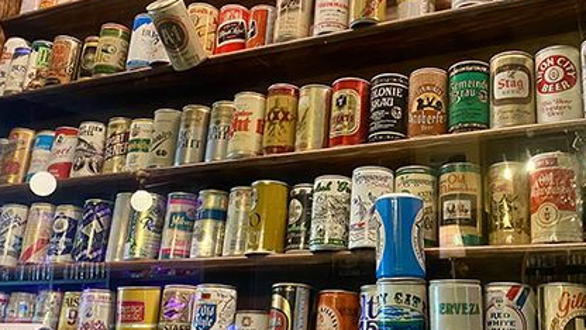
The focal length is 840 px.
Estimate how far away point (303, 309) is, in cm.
123.4
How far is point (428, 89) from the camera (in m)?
1.277
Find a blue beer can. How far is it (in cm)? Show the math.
Location: (399, 236)
Edges: (399, 193), (400, 275)
Apparent size = √((400 - 399)² + (275 - 193)²) = 82 px
Actual size ≈ 11.0 cm
Distance from the camera = focal length · actual size / apparent size = 840 · 11.0 / 82 = 112.7 cm
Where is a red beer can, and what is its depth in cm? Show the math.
Location: (350, 112)
Edges: (347, 144), (352, 78)
Apparent size = √((352 - 347)² + (144 - 78)²) = 66 px
Actual size ≈ 10.4 cm
Distance from the camera = focal length · actual size / apparent size = 840 · 10.4 / 66 = 132.4 cm
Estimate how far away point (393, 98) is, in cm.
129.6
